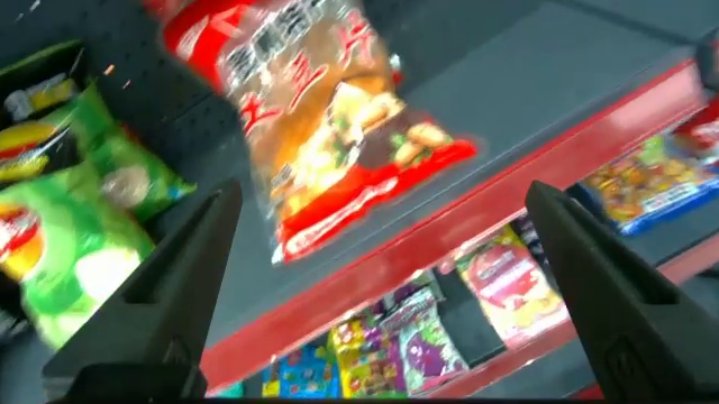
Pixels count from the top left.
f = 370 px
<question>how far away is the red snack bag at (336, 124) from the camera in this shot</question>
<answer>about 27.7 cm</answer>
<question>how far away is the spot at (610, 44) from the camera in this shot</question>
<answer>about 29.1 cm</answer>
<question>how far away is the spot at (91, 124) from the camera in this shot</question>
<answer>about 39.3 cm</answer>
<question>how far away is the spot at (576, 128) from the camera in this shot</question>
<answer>about 26.5 cm</answer>
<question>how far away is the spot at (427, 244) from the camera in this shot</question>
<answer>about 27.9 cm</answer>
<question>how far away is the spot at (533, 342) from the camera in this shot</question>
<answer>about 57.0 cm</answer>
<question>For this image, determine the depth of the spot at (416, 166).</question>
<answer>about 28.3 cm</answer>
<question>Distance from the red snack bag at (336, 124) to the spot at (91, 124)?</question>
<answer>about 29.3 cm</answer>
